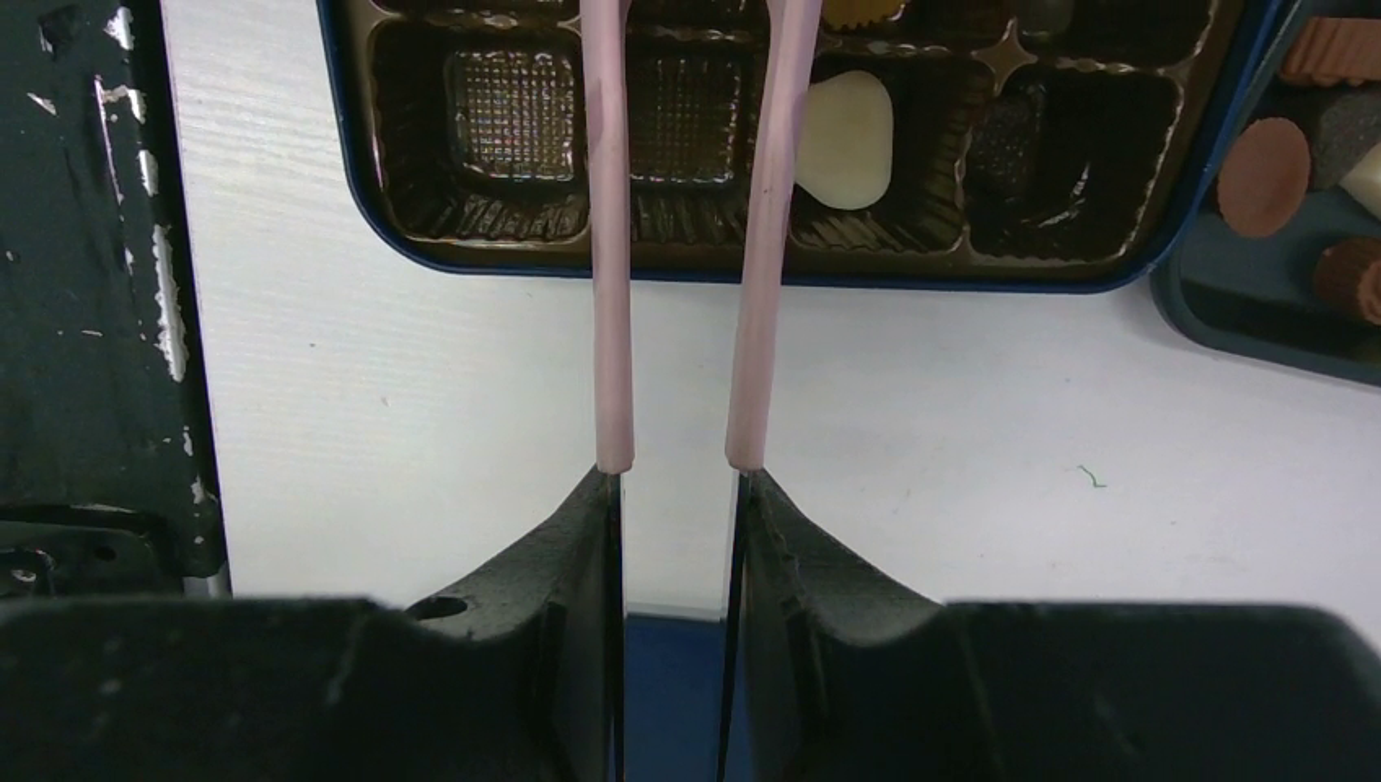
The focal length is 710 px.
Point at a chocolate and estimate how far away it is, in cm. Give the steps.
Pixel: (1349, 264)
Edges: (1346, 241), (1346, 313)
Size in pixels = 313 - 241 = 72 px
Real size ≈ 2.3 cm
Depth = focal length × real size / size in pixels = 710 × 2.3 / 72 = 22.7 cm
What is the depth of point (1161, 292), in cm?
20.6
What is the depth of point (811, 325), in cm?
22.5
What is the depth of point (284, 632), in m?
0.033
